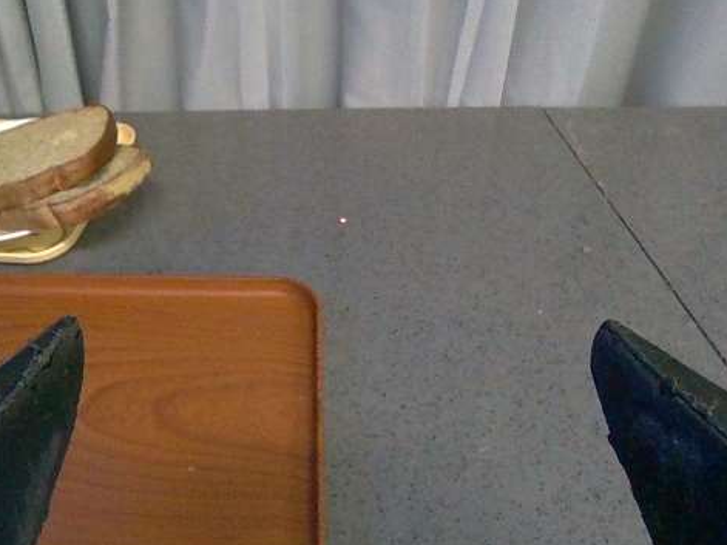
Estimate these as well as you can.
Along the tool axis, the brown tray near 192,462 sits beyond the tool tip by 14 centimetres.
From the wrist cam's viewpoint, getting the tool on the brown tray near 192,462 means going down.
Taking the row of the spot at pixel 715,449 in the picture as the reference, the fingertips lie above it.
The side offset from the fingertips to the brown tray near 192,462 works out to 6 centimetres to the left.
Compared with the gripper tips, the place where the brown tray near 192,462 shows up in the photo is lower.
